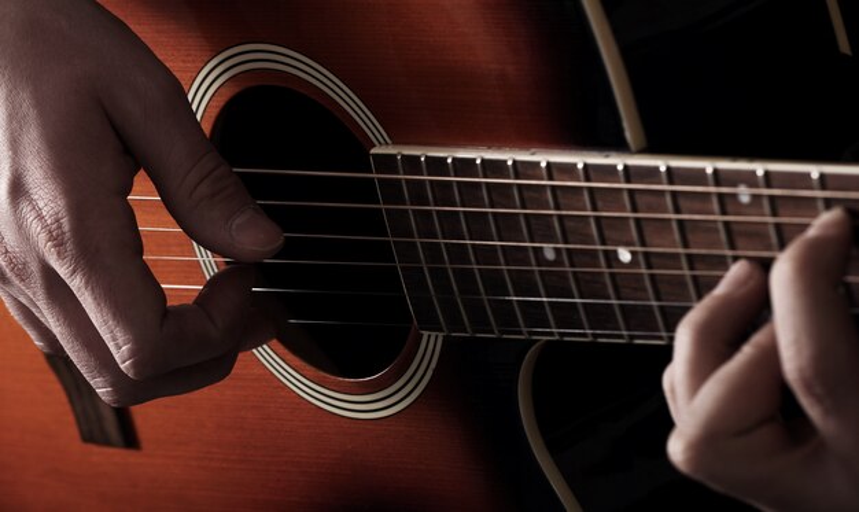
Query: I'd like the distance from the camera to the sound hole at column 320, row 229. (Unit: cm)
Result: 60.5
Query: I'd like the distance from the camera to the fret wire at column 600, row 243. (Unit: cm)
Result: 53.1
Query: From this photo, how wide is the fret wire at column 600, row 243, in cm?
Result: 0.2
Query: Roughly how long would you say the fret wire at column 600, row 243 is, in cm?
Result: 5.3
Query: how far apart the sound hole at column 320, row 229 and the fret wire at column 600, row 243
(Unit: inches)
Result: 4.5
